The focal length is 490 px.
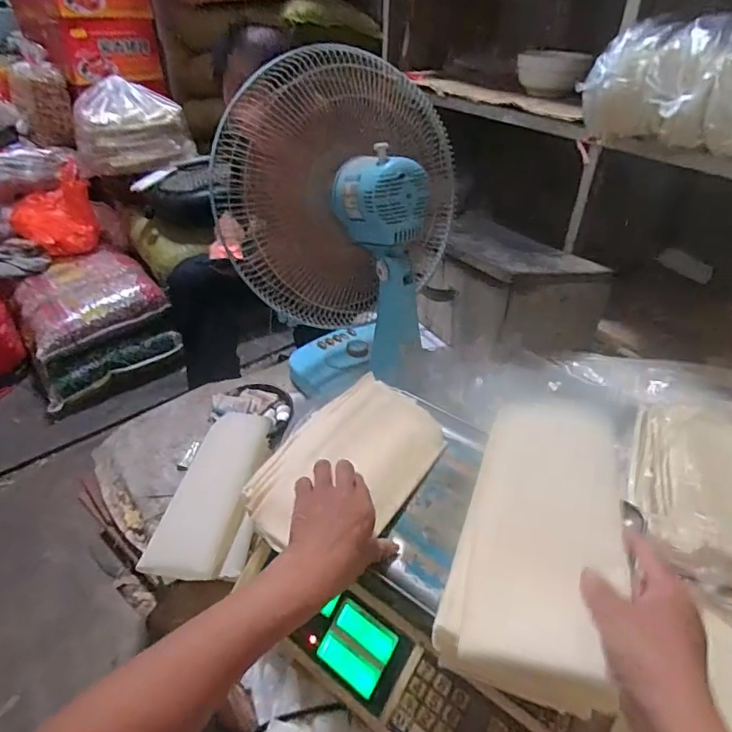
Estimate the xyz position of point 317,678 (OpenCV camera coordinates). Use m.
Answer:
(-0.048, 0.311, 0.485)

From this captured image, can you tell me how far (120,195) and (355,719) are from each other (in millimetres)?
1746

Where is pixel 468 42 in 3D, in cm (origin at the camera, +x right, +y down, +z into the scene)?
(28.4, -89.6, 134.8)

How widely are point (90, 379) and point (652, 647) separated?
161.2 centimetres

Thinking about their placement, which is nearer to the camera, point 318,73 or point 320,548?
point 320,548

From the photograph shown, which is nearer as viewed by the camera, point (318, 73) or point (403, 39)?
point (318, 73)

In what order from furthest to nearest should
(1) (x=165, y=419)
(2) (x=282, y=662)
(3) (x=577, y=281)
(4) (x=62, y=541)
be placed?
(4) (x=62, y=541) > (3) (x=577, y=281) > (1) (x=165, y=419) > (2) (x=282, y=662)

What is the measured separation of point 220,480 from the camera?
0.620 metres

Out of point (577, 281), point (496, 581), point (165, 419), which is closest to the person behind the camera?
point (496, 581)

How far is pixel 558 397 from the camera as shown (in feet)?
2.799

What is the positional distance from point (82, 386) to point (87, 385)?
1.4 cm

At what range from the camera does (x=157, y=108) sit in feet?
5.206

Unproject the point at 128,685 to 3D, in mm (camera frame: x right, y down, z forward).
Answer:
(-143, 193, 294)

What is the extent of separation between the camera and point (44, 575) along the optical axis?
107.1 cm

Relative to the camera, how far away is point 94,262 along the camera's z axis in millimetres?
1637

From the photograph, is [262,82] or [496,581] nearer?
[496,581]

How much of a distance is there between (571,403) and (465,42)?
3.579 feet

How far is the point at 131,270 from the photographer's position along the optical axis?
5.356 feet

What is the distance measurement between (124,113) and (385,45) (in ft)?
2.763

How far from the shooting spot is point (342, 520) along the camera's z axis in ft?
1.387

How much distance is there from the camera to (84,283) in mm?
1600

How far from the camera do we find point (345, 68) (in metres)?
0.733

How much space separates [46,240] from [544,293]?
5.096 ft
